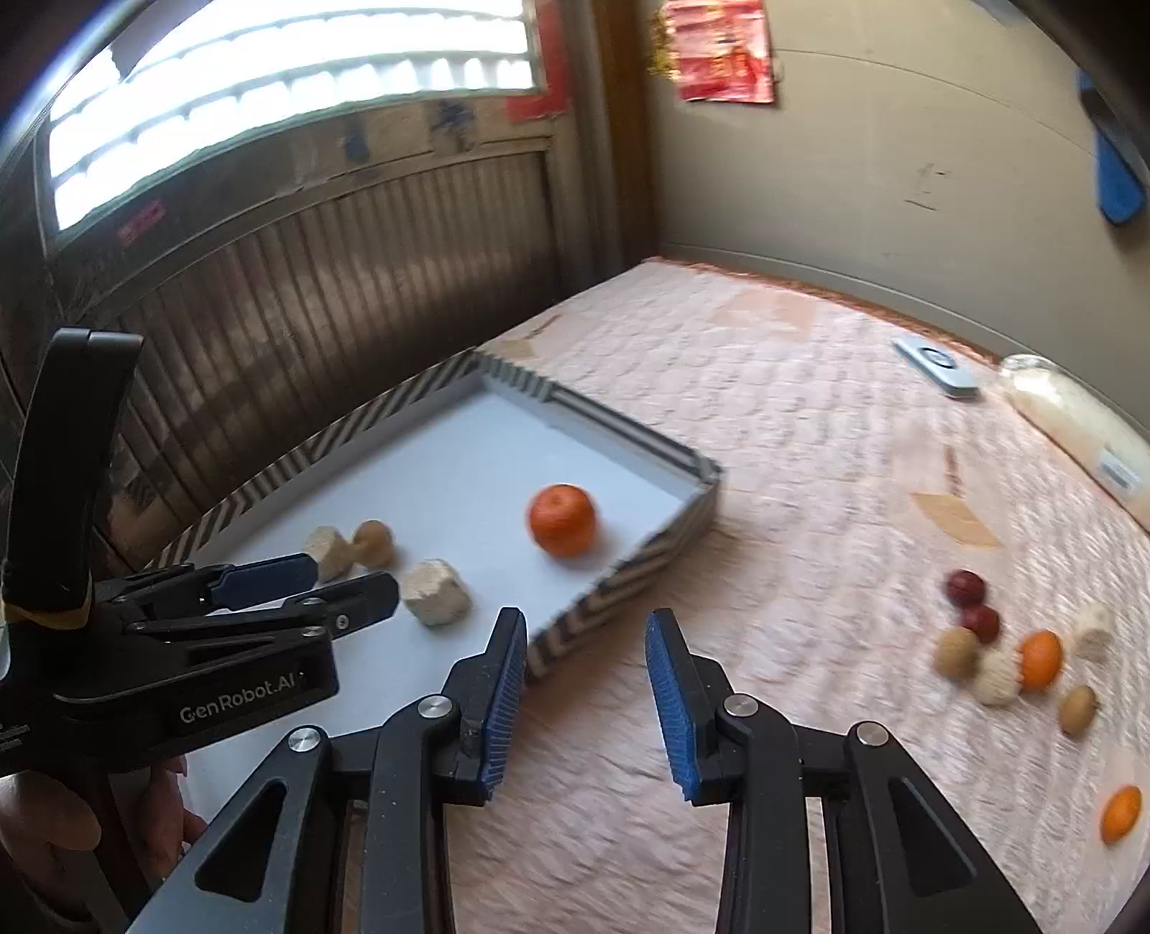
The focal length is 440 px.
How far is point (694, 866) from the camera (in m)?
0.114
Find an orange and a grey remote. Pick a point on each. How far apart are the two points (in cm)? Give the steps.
Orange: at (560, 514), depth: about 20.0 cm
Grey remote: at (940, 364), depth: about 29.8 cm
Offset across the image: about 37.9 cm
Depth offset = 29.8 - 20.0 = 9.8 cm
Distance = sqrt(offset across the image^2 + depth offset^2) = sqrt(37.9^2 + 9.8^2) = 39.1 cm
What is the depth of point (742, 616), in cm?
18.5
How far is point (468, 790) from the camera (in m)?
0.065
